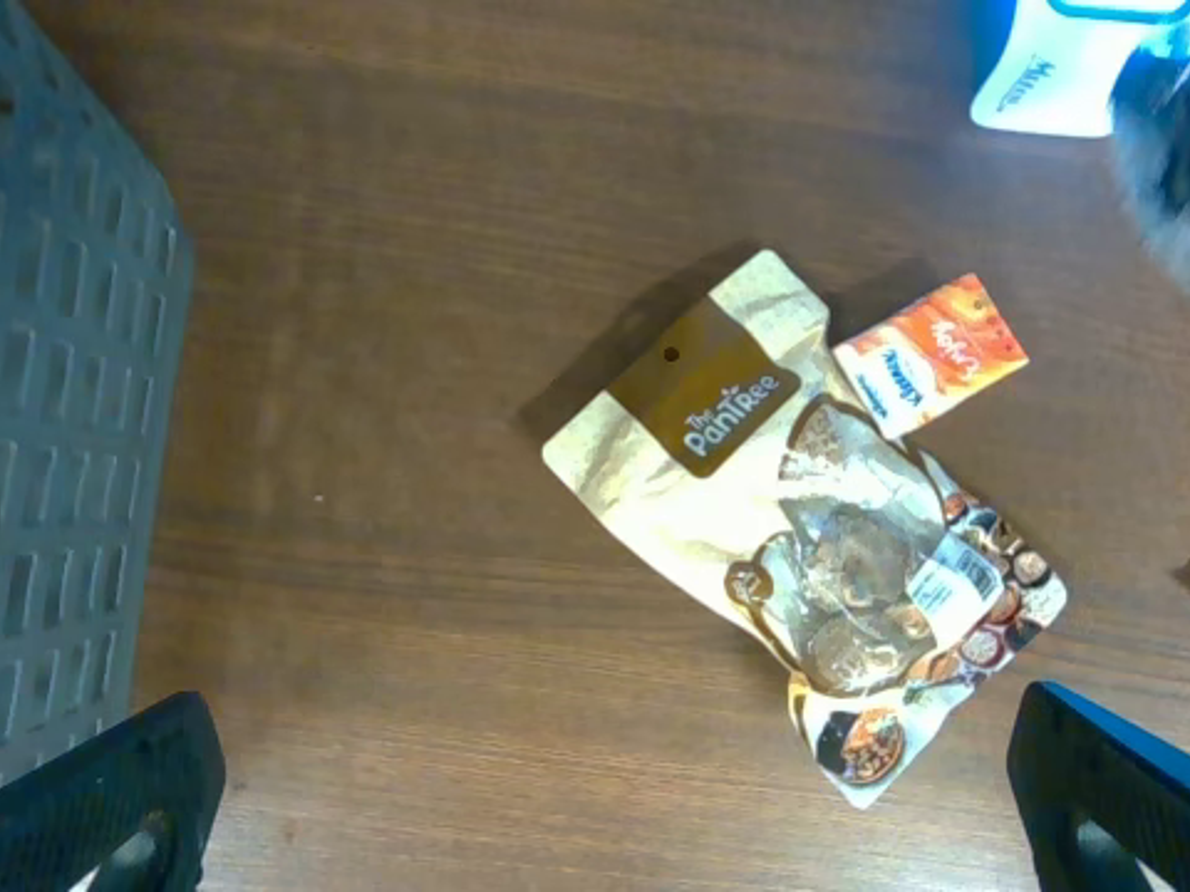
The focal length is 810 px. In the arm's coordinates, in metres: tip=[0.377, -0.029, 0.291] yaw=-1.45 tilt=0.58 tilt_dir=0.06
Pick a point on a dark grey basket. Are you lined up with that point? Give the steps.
Dark grey basket: pixel (11, 261)
Where the gripper would land: (594, 593)
Error right in the image ≈ -0.189 m
Error up in the image ≈ 0.111 m
Image right, in the arm's axes = (cos(yaw), sin(yaw)) = (cos(-1.45), sin(-1.45)) = (0.121, -0.993)
Image up, in the arm's axes = (-sin(yaw), cos(yaw)) = (0.993, 0.121)
Move = error right × image right + error up × image up = -0.189 × (0.121, -0.993) + 0.111 × (0.993, 0.121) = (0.087, 0.201) m
New position = tip + move = (0.377, -0.029) + (0.087, 0.201) = (0.464, 0.172) m
Distance to move = √(0.087² + 0.201²) = 0.219 m
Lined up (within 0.02 m)? 0.219 ≥ 0.02, so no
